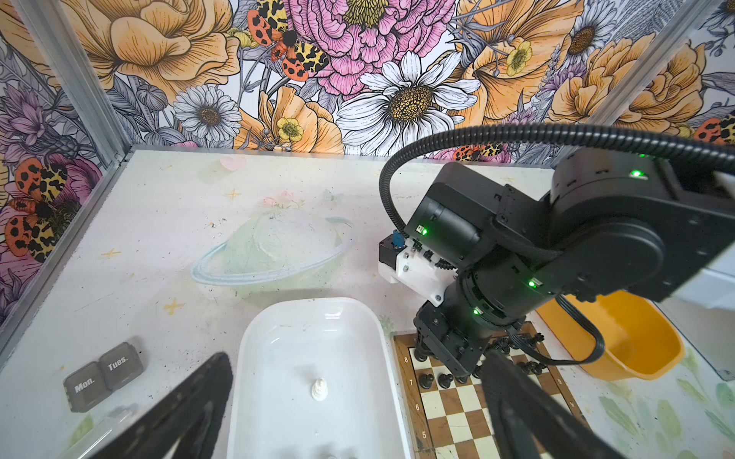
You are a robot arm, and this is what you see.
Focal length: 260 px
the spot at pixel (321,35) camera range ... 490 millimetres.
farther of the spot at pixel (337,50) and the spot at pixel (443,342) ... The spot at pixel (337,50).
camera-nearest of the spot at pixel (248,337) and the spot at pixel (79,227) ... The spot at pixel (248,337).
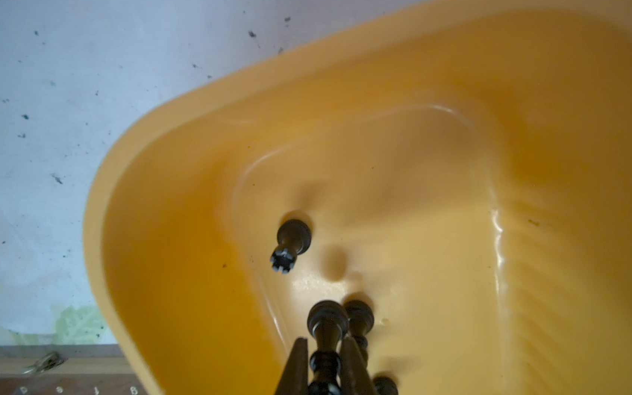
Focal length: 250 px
the spot at pixel (264,332) camera range ... 144 millimetres.
farther of the spot at pixel (434,220) and the spot at pixel (584,285) ... The spot at pixel (434,220).
camera-nearest of the spot at pixel (309,286) and the spot at pixel (158,327) ... The spot at pixel (158,327).
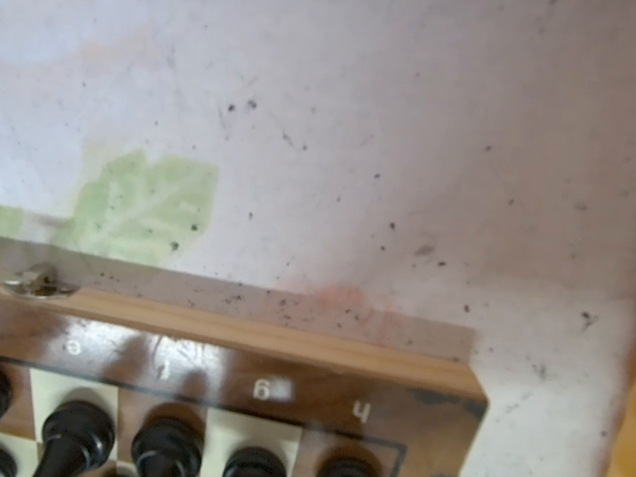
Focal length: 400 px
the spot at pixel (393,90) camera range ... 95 millimetres.
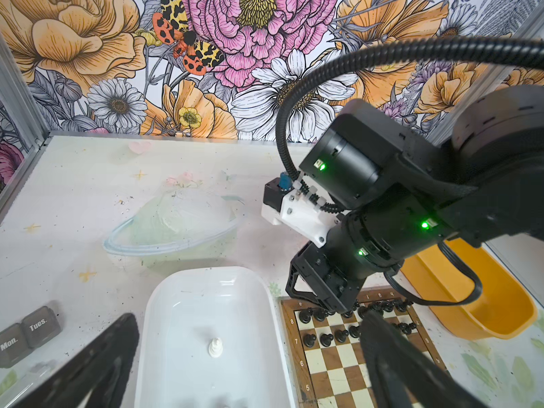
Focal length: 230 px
the spot at pixel (91,118) camera range ... 528 millimetres.
